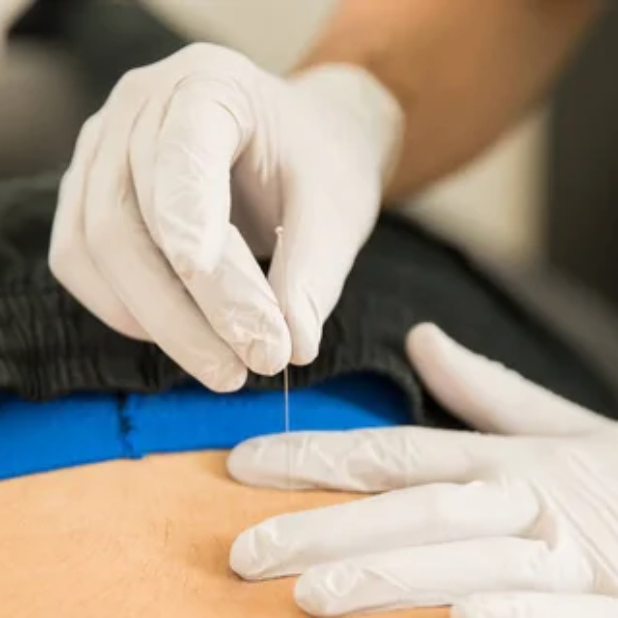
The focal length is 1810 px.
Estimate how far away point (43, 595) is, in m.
0.492
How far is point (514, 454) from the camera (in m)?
0.545
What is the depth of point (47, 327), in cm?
54.9
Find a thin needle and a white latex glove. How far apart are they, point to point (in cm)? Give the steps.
Thin needle: pixel (286, 373), depth ≈ 55.2 cm
White latex glove: pixel (578, 541), depth ≈ 52.2 cm
Offset in the image plane ≈ 9.8 cm
Depth offset = 55.2 - 52.2 = 3.0 cm
Distance = √(offset in the image plane² + depth offset²) = √(9.8² + 3.0²) = 10.2 cm
